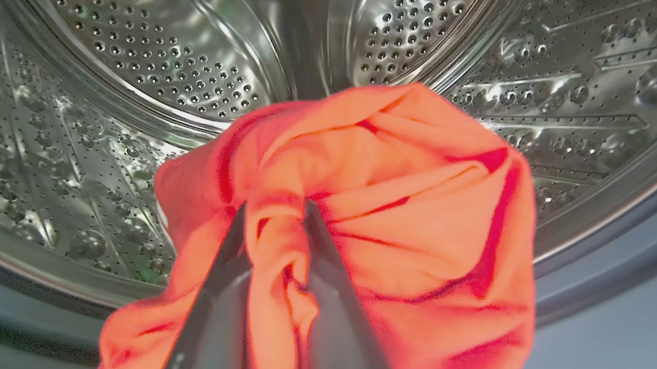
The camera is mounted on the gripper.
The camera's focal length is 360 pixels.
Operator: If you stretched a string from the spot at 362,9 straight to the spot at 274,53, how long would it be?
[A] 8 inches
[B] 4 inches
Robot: [B]
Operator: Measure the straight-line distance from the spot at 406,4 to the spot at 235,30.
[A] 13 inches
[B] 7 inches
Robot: [B]
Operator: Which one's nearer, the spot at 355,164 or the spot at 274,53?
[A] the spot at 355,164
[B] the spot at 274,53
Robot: [A]
